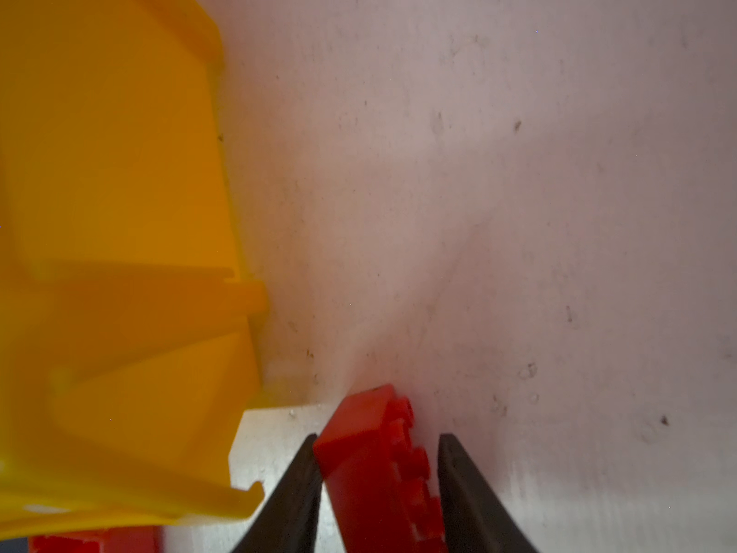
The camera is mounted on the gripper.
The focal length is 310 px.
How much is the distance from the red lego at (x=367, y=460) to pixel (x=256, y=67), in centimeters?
12.6 cm.
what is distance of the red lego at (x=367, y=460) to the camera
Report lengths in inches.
3.1 in.
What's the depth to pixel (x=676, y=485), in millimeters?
93 mm.
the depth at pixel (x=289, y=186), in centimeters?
11.3 cm.
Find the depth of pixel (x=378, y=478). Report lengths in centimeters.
8.0 cm.
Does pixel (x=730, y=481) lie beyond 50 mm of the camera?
Yes.
